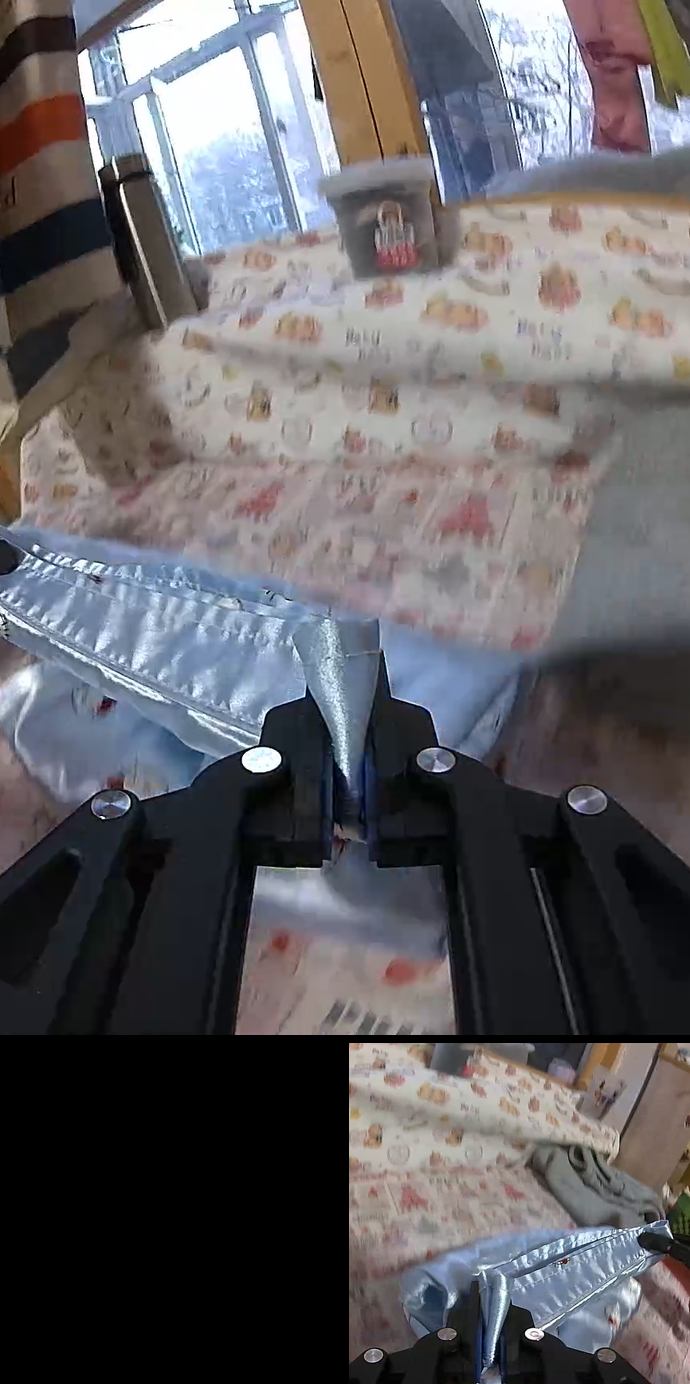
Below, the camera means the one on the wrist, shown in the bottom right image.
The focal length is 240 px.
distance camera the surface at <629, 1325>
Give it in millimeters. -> 260 millimeters.
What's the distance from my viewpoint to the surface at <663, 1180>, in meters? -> 0.619 meters.
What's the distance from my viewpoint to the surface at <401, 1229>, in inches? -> 9.3 inches.
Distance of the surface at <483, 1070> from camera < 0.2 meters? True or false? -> False.
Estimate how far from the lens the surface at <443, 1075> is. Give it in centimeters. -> 30.0 centimeters.
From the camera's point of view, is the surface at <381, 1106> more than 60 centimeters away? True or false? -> False.
